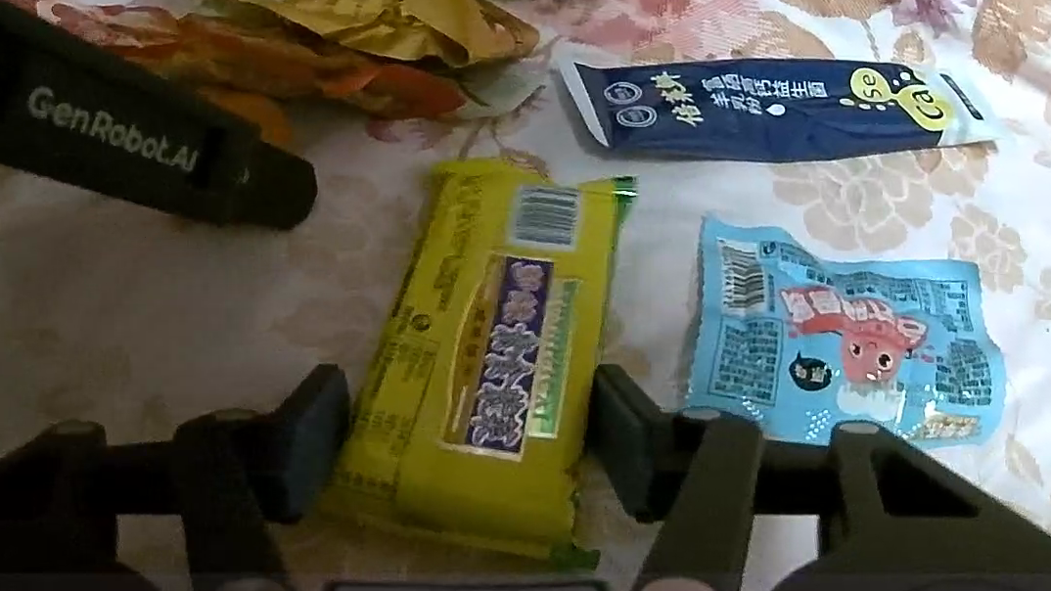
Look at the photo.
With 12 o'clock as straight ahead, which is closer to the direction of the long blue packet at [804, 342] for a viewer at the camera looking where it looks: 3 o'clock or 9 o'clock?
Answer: 3 o'clock.
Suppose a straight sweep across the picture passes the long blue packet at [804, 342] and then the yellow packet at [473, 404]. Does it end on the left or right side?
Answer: Left.
